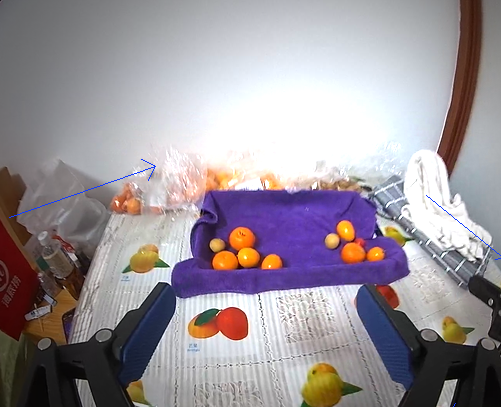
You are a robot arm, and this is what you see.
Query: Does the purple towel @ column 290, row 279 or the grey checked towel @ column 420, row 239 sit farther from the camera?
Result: The grey checked towel
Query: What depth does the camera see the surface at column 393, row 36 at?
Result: 406 millimetres
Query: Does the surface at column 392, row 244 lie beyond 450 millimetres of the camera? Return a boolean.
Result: False
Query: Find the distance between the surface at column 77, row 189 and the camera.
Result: 461 millimetres
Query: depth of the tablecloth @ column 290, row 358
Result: 252 millimetres
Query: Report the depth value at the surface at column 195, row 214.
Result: 480 millimetres
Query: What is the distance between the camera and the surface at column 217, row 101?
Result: 500 millimetres
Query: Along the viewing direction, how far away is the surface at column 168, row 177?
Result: 468 millimetres
